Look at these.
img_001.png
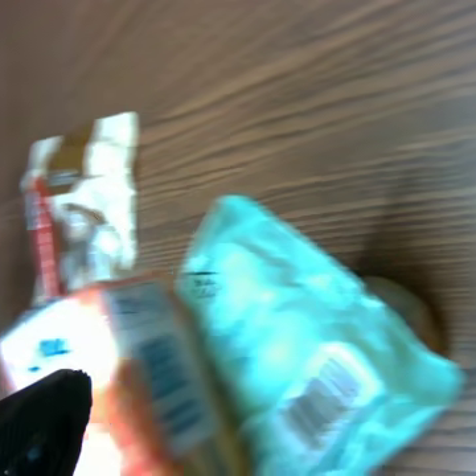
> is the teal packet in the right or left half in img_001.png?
right
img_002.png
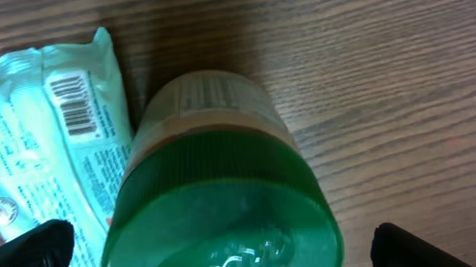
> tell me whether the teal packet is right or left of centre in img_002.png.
left
